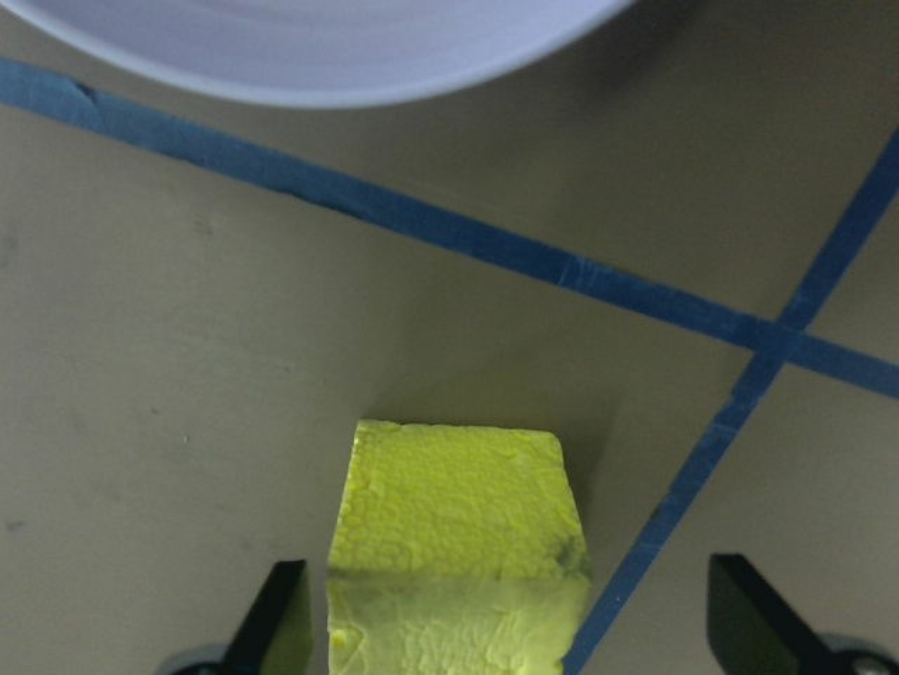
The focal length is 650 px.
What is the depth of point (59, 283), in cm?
16.9
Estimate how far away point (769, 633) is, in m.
0.115
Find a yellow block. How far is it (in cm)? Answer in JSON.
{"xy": [455, 540], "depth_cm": 14.9}
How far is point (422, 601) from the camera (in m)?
0.143
